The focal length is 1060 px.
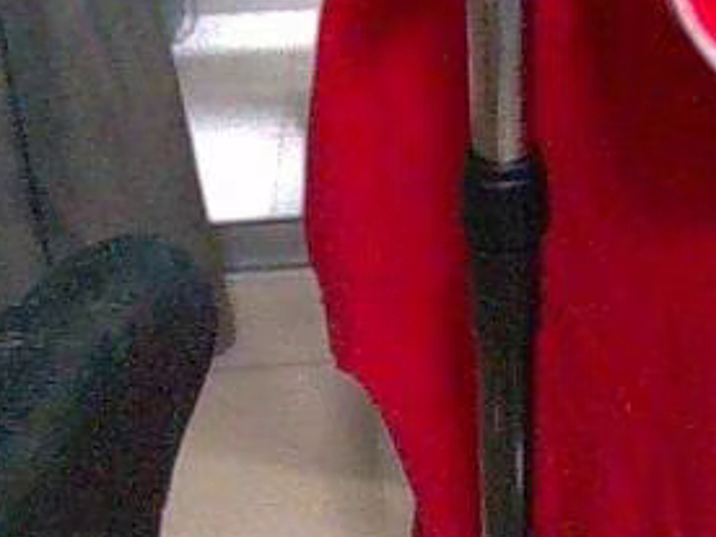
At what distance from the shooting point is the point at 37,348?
0.077 m

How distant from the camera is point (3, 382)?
7.4 centimetres

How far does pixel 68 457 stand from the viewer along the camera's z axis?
2.85 inches

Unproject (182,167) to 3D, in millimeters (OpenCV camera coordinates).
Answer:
(-178, -105, 1112)

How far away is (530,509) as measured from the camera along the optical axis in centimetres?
42.7

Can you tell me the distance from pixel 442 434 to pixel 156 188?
0.701 meters

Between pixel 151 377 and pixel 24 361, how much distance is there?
0.012 metres

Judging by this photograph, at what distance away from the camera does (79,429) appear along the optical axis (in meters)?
0.074

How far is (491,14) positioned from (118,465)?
0.781 feet

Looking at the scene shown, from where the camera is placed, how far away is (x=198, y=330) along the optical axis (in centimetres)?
9.9

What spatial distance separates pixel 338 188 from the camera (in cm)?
43.7

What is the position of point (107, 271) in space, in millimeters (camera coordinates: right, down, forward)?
(-20, 0, 87)

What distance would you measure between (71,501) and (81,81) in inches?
39.38

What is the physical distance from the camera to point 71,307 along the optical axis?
8.2 cm

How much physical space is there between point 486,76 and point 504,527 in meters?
0.203

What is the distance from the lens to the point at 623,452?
1.301ft

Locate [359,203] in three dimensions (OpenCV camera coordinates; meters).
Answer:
(0.002, -0.027, 0.434)
